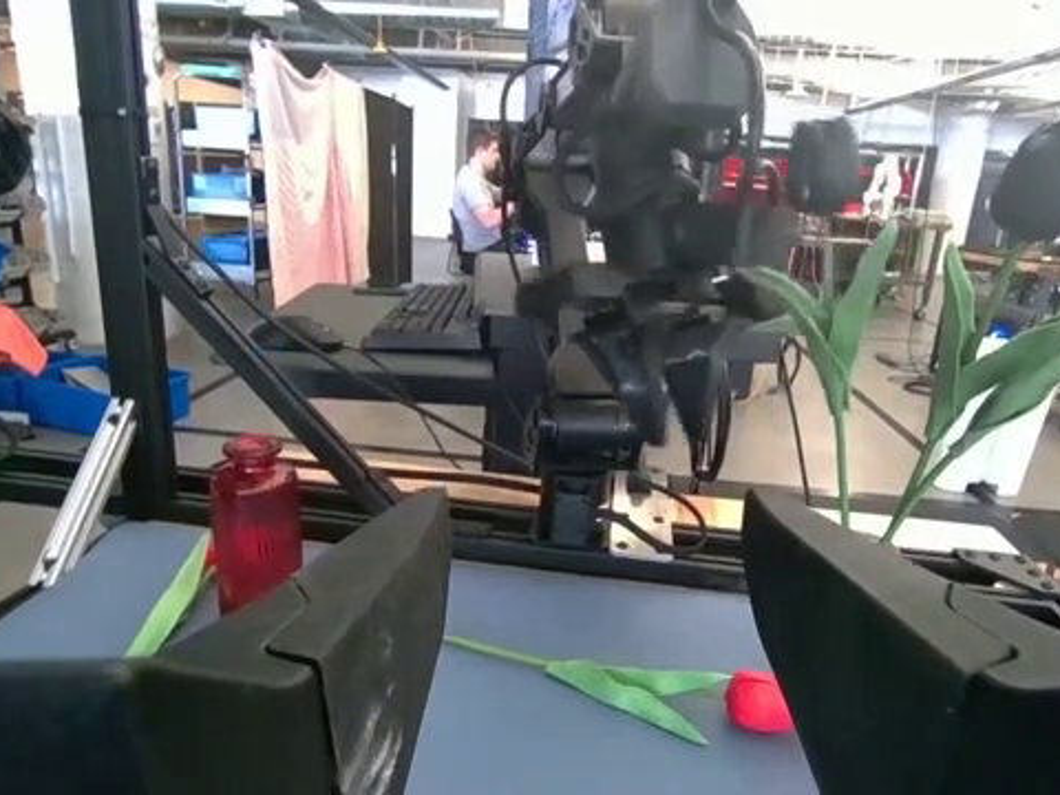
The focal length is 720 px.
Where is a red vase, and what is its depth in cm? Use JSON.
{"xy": [255, 495], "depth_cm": 42.6}
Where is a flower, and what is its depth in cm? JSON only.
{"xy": [756, 707], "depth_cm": 41.2}
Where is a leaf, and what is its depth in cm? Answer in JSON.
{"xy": [579, 674], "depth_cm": 45.0}
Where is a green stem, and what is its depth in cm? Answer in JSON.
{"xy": [486, 650], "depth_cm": 47.2}
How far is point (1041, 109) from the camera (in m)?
4.410
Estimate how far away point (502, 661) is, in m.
0.466
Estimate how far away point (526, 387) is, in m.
0.915
